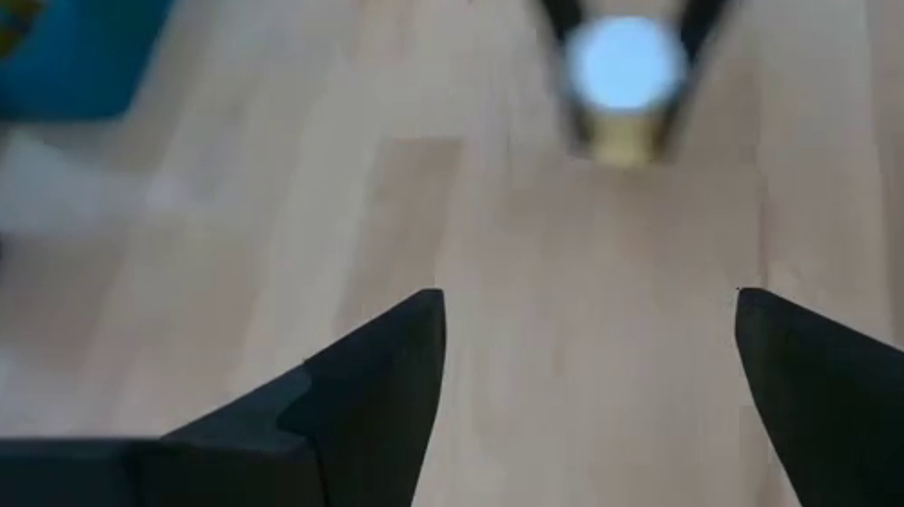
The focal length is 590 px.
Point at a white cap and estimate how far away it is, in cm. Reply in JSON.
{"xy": [627, 55], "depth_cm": 15.1}
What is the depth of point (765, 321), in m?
0.10
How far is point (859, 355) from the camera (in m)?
0.08
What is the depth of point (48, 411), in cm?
29.5
